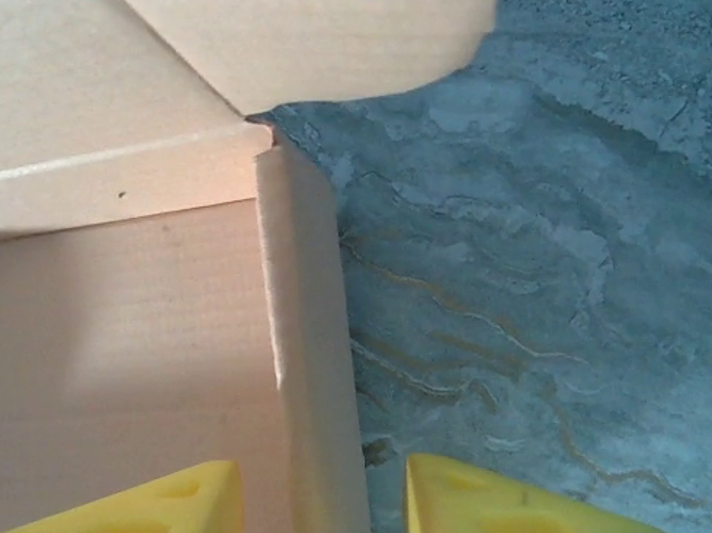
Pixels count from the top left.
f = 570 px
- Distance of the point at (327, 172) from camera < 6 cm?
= no
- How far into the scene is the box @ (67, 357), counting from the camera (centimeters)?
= 14.2
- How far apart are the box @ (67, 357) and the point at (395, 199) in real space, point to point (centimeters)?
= 9.4
